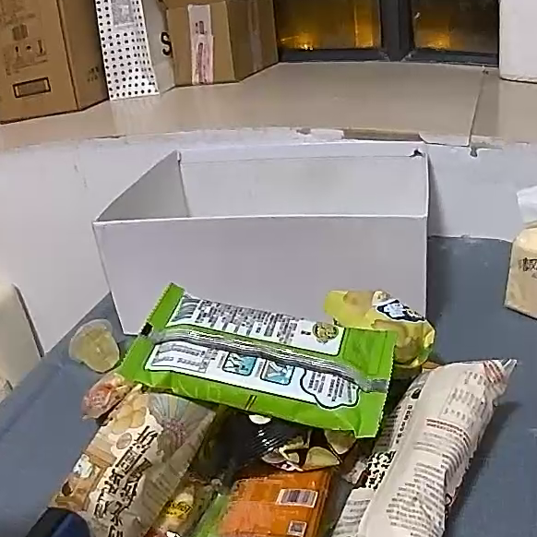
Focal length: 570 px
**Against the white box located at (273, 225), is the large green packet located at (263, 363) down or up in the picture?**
down

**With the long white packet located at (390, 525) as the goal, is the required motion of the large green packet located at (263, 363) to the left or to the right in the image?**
right

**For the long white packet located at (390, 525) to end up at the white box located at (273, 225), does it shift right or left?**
left

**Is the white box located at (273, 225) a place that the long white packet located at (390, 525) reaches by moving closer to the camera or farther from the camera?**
farther

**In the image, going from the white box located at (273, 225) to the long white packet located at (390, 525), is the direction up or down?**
down

